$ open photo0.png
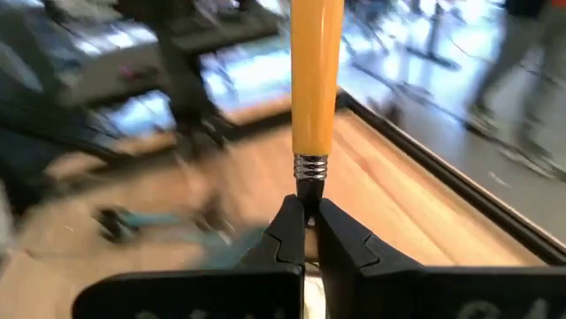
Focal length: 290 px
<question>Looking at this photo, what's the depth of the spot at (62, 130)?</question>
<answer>54 cm.</answer>
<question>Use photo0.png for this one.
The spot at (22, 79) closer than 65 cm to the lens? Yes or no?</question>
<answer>No.</answer>
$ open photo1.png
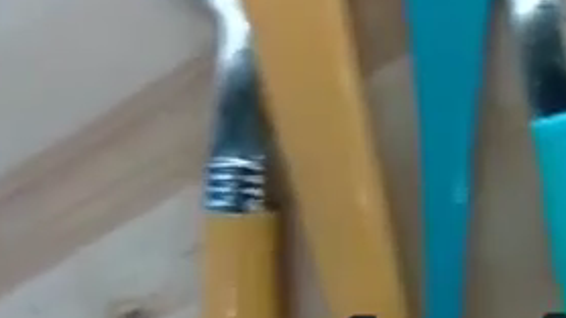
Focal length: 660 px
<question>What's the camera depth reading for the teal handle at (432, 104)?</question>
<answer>11 cm.</answer>
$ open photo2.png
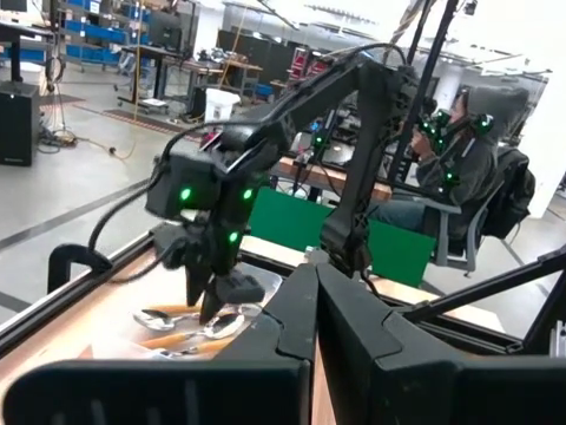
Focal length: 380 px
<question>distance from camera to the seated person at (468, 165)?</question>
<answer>166 cm.</answer>
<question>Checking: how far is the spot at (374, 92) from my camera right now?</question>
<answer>56 cm.</answer>
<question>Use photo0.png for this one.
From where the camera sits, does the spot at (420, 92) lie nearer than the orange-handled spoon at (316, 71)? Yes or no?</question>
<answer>No.</answer>
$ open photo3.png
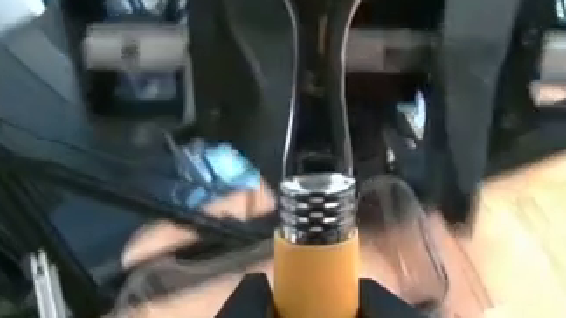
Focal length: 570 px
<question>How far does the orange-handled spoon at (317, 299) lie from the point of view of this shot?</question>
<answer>9 cm.</answer>
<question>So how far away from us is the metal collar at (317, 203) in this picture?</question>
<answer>9 cm.</answer>
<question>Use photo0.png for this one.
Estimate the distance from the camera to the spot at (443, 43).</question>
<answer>330 cm.</answer>
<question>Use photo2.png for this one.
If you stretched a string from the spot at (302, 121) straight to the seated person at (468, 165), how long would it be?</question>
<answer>141 cm.</answer>
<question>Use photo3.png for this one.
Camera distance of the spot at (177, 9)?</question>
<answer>20 cm.</answer>
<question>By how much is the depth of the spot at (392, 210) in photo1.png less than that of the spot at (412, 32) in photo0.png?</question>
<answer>347 cm.</answer>
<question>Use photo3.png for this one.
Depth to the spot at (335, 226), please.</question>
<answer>9 cm.</answer>
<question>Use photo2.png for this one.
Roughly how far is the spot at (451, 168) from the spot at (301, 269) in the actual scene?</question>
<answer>176 cm.</answer>
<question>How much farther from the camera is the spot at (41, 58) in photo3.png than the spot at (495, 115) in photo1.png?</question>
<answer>179 cm.</answer>
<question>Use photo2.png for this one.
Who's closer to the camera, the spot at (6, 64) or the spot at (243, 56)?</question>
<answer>The spot at (6, 64).</answer>
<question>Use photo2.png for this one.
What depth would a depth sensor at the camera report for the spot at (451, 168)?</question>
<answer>169 cm.</answer>
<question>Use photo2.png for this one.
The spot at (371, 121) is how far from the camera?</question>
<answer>59 cm.</answer>
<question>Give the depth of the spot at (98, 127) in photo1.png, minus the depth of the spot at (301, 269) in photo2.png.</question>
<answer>3 cm.</answer>
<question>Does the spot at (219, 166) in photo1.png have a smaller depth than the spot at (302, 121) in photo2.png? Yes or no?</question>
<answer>Yes.</answer>
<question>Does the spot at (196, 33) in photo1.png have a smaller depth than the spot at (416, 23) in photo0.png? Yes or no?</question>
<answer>Yes.</answer>
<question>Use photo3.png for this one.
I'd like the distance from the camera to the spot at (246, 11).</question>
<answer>16 cm.</answer>
